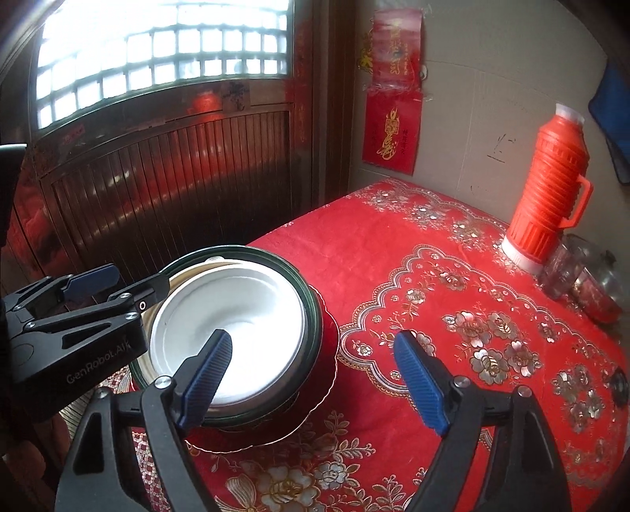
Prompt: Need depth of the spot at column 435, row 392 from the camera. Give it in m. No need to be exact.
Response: About 0.07m.

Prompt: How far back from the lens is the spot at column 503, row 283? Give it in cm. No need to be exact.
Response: About 32cm.

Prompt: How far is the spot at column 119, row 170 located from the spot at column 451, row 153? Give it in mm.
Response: About 780mm.

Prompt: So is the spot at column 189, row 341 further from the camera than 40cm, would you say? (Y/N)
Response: N.

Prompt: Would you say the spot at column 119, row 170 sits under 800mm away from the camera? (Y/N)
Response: Y.

